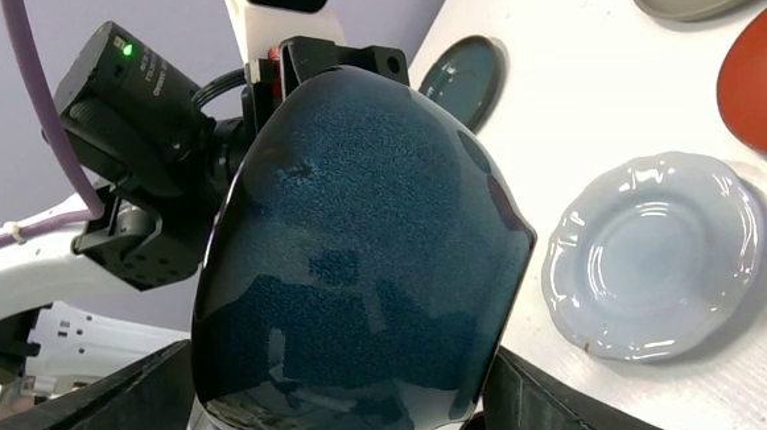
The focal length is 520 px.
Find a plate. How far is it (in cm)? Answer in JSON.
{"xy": [654, 255], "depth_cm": 35.5}
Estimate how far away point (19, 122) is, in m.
0.653
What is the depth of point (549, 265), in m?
0.416
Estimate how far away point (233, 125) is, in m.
0.267
